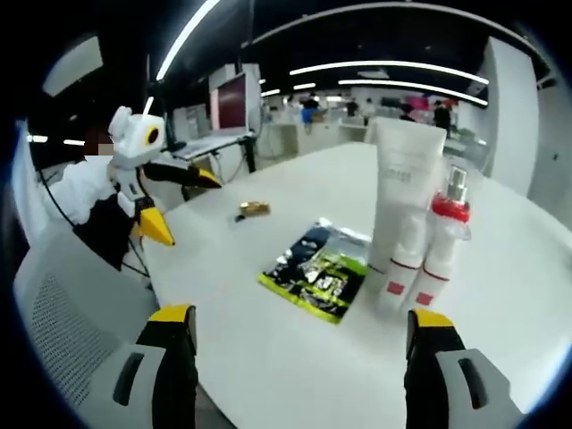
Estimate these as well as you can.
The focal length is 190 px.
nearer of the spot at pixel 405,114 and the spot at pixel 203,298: the spot at pixel 203,298
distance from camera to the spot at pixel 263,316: 7.5 in
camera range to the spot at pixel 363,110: 146.5 in
